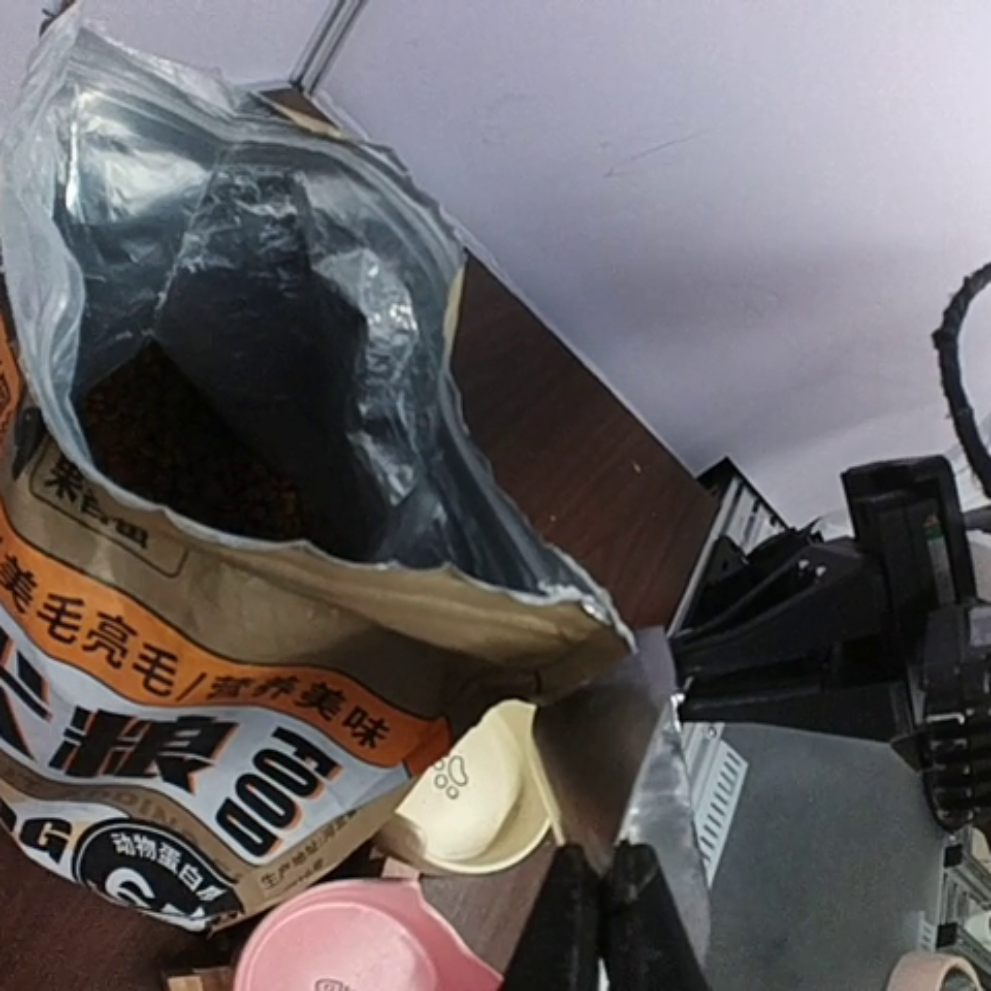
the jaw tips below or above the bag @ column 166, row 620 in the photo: below
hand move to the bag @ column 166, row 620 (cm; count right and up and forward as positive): [-8.6, 2.0, 3.5]
